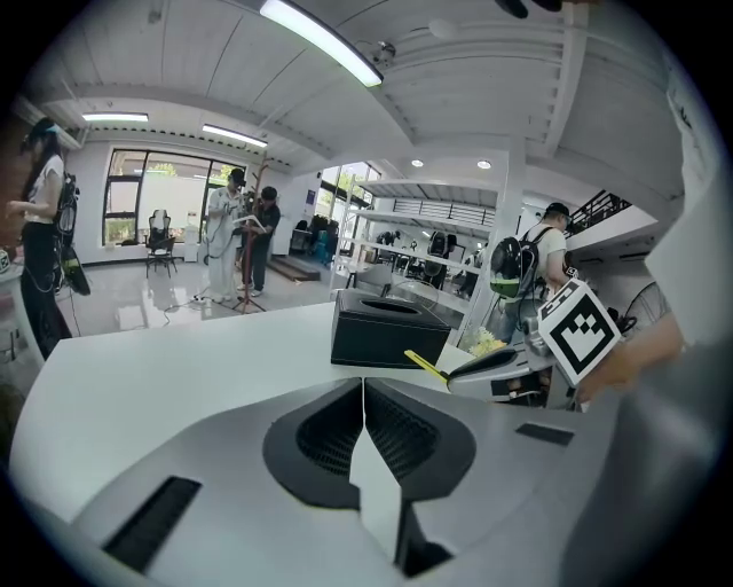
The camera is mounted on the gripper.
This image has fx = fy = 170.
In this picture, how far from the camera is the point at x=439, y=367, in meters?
0.331 meters
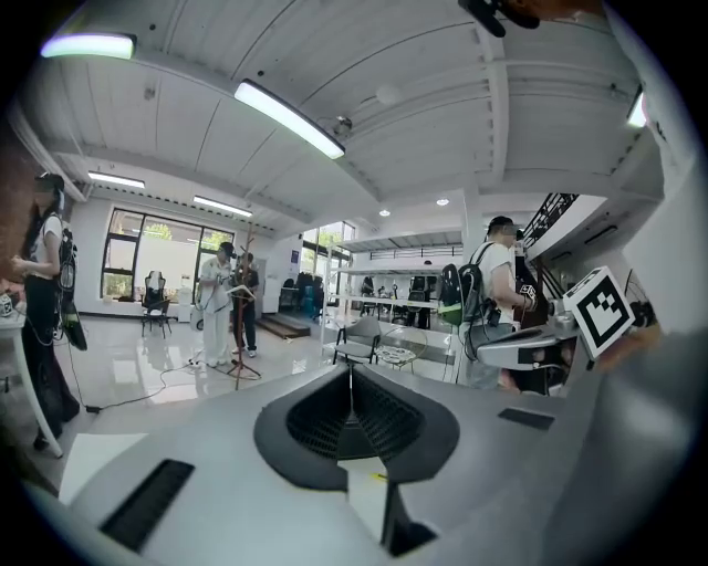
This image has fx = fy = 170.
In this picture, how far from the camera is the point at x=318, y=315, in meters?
4.861 meters
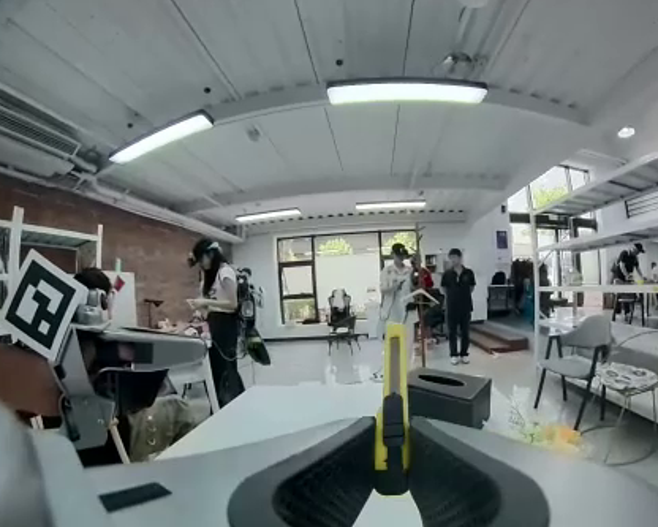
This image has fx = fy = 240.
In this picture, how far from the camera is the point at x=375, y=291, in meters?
5.072 meters
